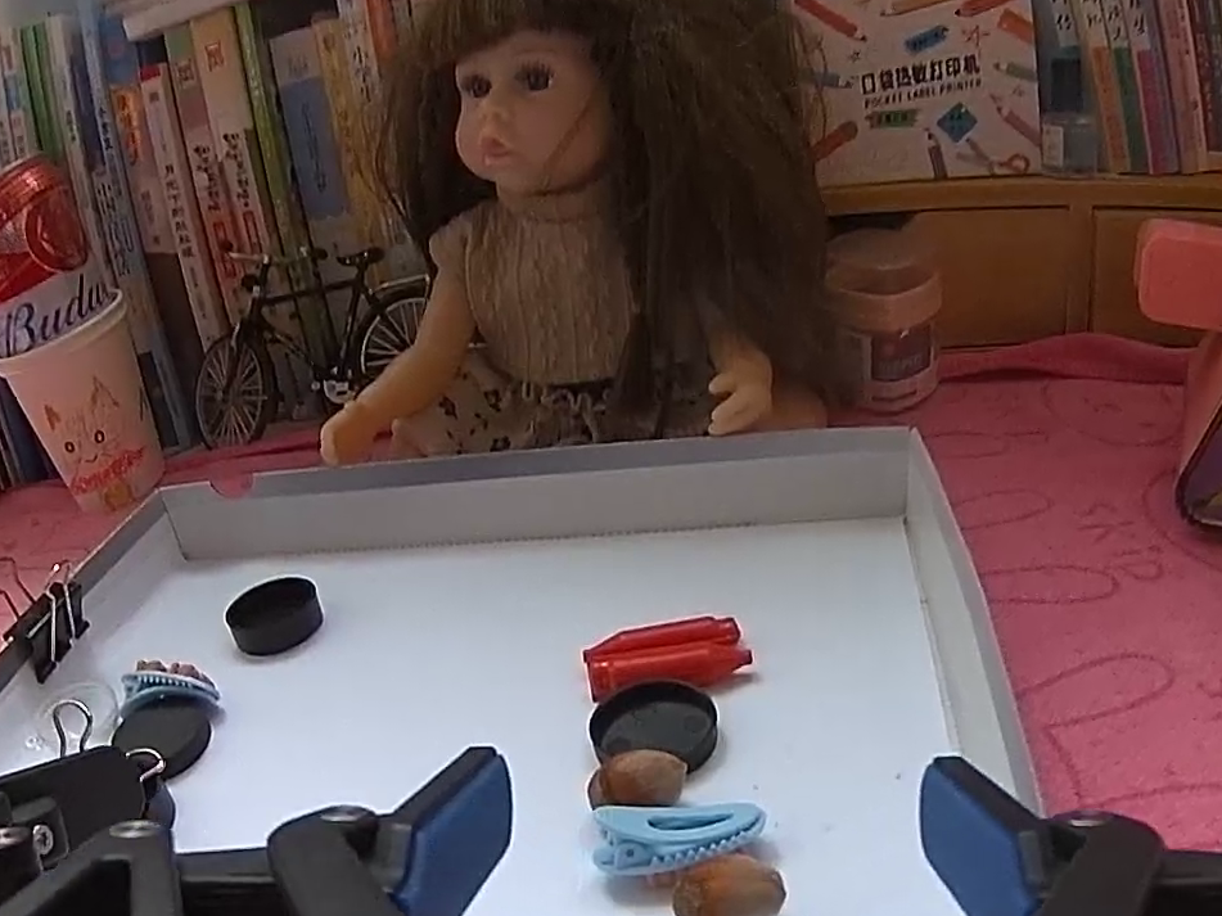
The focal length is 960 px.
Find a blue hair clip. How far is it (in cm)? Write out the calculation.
Position in the image: (640, 840)
Edge pixels: (602, 841), (757, 838)
Size in the image = √((757 − 602)² + (841 − 838)²) = 155 px
Real size ≈ 3.4 cm
Distance = focal length × real size ÷ size in the image = 960 × 3.4 ÷ 155 = 21.1 cm
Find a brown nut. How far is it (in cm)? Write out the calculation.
Position in the image: (733, 893)
Edge pixels: (672, 896), (784, 896)
Size in the image = 784 − 672 = 112 px
Real size ≈ 2.3 cm
Distance = focal length × real size ÷ size in the image = 960 × 2.3 ÷ 112 = 19.7 cm
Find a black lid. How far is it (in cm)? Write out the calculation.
Position in the image: (668, 718)
Edge pixels: (593, 714), (717, 731)
Size in the image = √((717 − 593)² + (731 − 714)²) = 125 px
Real size ≈ 3.4 cm
Distance = focal length × real size ÷ size in the image = 960 × 3.4 ÷ 125 = 26.1 cm
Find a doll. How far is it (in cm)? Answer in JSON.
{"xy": [596, 162], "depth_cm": 33.4}
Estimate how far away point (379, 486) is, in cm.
33.7
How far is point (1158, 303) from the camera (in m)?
0.315
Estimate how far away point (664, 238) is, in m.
0.340
